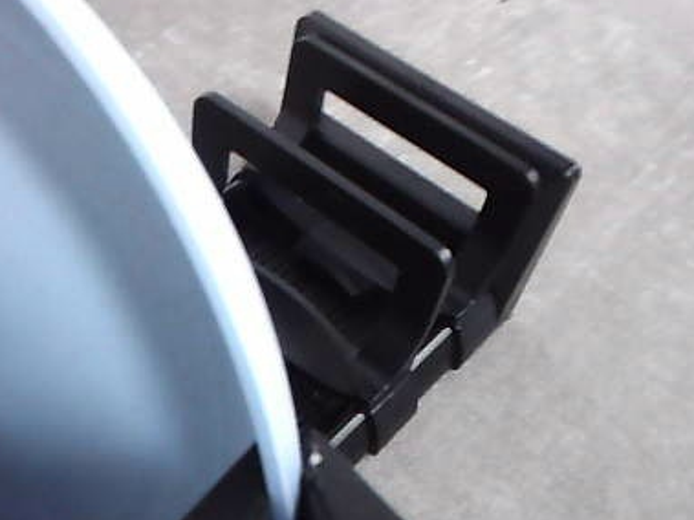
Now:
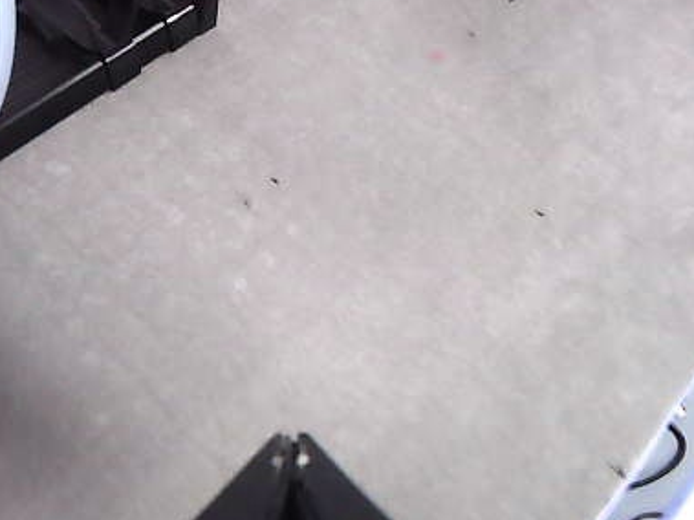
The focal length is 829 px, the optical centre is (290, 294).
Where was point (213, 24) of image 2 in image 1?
[509, 314]
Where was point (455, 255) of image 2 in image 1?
out of view
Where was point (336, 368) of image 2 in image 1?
out of view
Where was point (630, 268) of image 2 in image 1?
out of view
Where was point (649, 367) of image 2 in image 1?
out of view
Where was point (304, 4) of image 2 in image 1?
[638, 269]
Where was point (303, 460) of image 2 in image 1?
on the gripper
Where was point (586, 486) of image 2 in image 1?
out of view
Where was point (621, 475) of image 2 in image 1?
out of view
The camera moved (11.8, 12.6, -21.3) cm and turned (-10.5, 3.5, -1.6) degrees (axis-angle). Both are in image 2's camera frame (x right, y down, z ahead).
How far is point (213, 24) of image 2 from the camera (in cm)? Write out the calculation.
Same point in image 1: (509, 314)
Lens distortion: small
With the camera's turn undone = (509, 314) rotated by (10.5, -3.5, 1.6) degrees = (459, 167)
Disparity in x = 459 − 213 = 246 px
Pixels from centre = 459 − 290 = 169 px
Depth = (focal length × move right − pixels from centre × move ahead) ÷ disparity = (829 × 11.8 − 169 × (-21.3)) ÷ 246 = (9782.2 − (-3599.7)) ÷ 246 = 13381.9 ÷ 246 = 54.4 cm
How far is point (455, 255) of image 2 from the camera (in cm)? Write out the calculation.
Same point in image 1: out of view, so can't triangulate
Estimated depth ≈ 48.9 cm
